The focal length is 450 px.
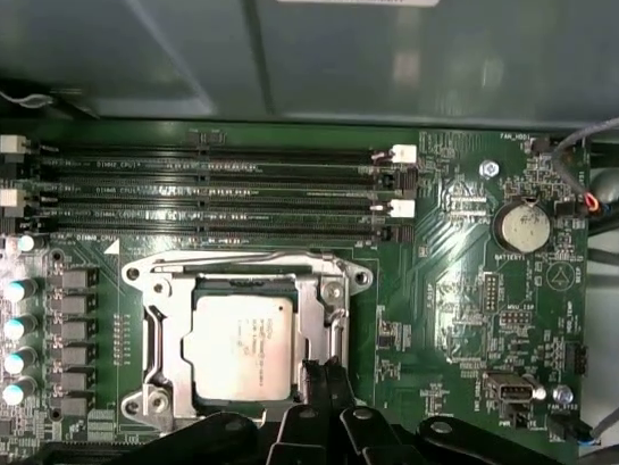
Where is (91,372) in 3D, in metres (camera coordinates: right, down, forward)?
(-0.090, 0.057, 0.183)

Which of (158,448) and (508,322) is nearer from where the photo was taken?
(158,448)

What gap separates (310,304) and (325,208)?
0.039 m

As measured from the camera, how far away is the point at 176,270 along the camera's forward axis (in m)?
0.184

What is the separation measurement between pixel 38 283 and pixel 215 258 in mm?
75

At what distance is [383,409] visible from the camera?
19.0 centimetres

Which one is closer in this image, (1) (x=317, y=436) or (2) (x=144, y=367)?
(1) (x=317, y=436)

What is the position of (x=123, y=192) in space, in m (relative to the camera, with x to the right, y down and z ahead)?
(-0.076, -0.016, 0.181)

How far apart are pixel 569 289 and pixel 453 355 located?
0.057 m

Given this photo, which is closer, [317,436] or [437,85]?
[317,436]

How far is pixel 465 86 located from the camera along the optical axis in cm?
13.6

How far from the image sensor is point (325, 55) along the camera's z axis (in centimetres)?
11.2

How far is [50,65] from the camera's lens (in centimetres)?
13.0

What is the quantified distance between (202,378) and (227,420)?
0.078 meters

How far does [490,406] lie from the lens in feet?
0.631

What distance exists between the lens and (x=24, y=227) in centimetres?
16.7

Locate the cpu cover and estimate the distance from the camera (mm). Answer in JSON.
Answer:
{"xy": [172, 338], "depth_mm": 180}

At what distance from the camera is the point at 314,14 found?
0.088 m
